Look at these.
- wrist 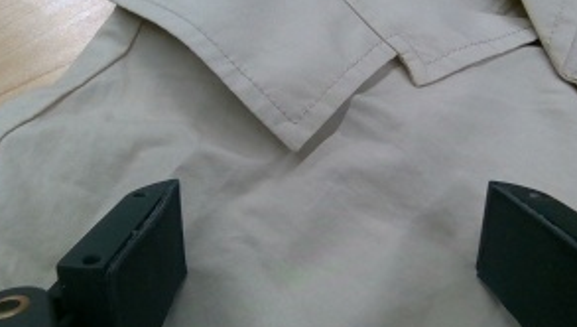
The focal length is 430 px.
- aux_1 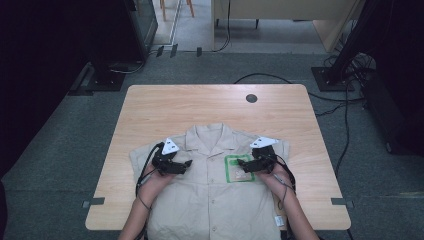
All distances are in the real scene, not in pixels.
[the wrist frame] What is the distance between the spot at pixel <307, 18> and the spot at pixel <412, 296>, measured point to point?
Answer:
79 mm
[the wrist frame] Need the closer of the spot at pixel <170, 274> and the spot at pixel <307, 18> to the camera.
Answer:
the spot at pixel <170, 274>
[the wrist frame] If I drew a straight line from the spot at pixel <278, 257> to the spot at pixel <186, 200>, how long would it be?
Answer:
28 mm
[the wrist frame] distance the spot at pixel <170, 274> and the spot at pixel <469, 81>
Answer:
95 mm
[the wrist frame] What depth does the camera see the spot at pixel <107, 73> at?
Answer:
133 mm
